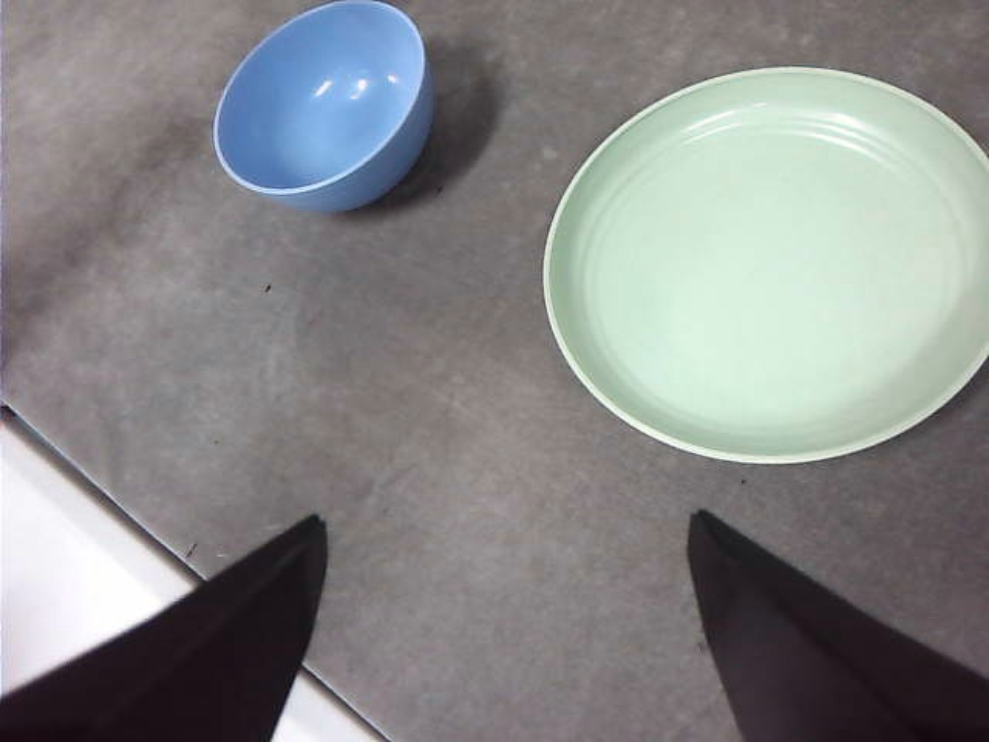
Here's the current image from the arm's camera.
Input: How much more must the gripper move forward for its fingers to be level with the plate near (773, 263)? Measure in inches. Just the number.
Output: 9.0
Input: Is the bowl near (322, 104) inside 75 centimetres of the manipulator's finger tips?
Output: yes
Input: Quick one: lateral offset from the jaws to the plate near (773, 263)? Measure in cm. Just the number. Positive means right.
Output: +12.8
